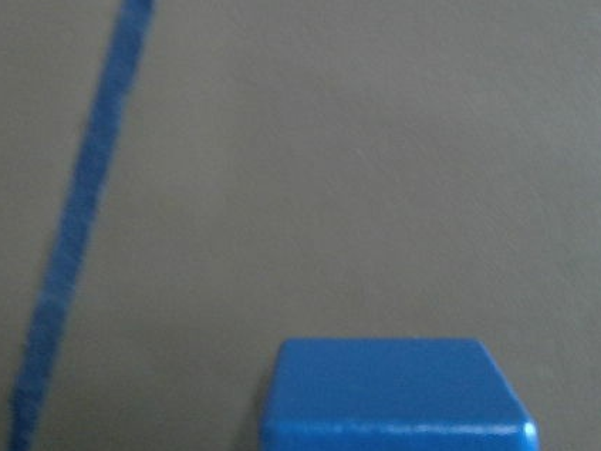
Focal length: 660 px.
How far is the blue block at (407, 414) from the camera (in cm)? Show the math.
Physical size ~ 4.2 cm
Edge pixels: (264, 414), (526, 414)
Size in pixels = 526 - 264 = 262 px
Depth = focal length * physical size / size in pixels = 660 * 4.2 / 262 = 10.6 cm
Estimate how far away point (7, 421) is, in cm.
18.9
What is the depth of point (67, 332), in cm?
18.9
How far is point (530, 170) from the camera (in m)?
0.18
